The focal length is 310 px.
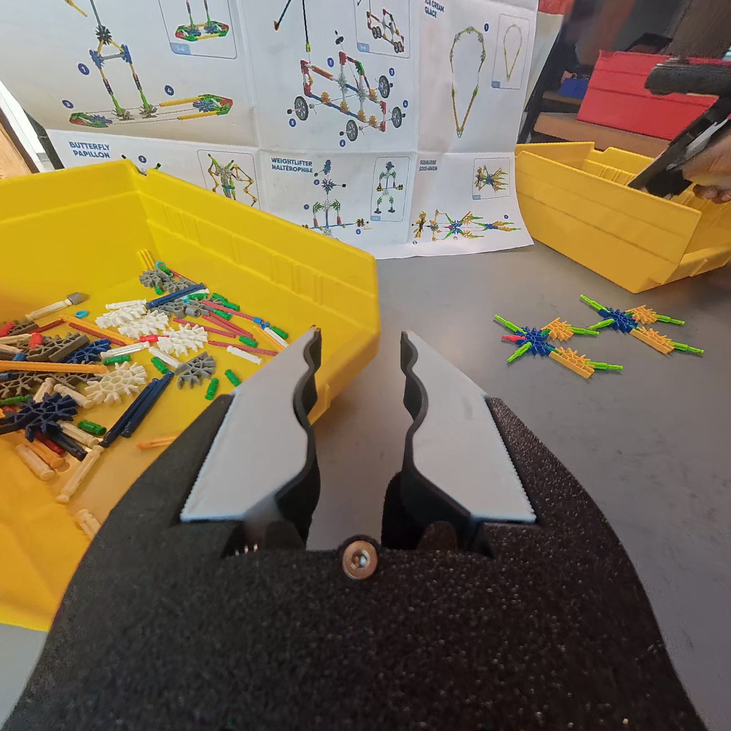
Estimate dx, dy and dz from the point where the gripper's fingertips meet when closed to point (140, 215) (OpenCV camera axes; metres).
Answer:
(-0.226, -0.136, 0.155)

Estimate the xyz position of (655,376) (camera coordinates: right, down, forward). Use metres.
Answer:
(0.273, 0.011, 0.289)

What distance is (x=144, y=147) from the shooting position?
306mm

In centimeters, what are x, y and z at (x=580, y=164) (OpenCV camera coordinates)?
(39.2, -36.7, 56.0)

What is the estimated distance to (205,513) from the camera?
0.06m

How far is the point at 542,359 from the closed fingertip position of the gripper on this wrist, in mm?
221

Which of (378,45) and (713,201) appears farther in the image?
(713,201)

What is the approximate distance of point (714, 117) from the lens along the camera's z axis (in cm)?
35.2

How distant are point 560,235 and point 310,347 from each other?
48.4 cm

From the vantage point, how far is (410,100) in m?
0.35

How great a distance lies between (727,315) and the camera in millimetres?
372

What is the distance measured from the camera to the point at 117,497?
0.18 meters

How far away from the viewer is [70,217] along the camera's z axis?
26.6cm

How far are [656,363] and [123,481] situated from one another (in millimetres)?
454

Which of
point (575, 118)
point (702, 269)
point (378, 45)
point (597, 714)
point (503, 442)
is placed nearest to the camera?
point (597, 714)

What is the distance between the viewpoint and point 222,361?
0.26 meters

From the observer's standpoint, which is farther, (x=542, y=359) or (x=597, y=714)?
(x=542, y=359)

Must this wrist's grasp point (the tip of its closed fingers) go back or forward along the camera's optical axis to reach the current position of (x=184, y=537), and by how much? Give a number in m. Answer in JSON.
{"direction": "back", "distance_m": 0.094}

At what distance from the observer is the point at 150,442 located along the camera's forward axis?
7.71 inches

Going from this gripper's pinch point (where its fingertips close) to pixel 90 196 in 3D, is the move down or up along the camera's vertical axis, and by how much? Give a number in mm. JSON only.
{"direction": "up", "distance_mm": 135}

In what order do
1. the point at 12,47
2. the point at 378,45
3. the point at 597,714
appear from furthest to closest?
1. the point at 378,45
2. the point at 12,47
3. the point at 597,714

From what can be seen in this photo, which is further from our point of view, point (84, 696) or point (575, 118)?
point (575, 118)

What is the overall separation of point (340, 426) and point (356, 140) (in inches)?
12.61

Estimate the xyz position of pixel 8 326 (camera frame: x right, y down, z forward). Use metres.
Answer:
(-0.292, -0.032, 0.251)

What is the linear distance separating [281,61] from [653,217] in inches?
16.59

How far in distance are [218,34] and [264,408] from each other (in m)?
0.35

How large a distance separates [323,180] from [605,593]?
41.5cm
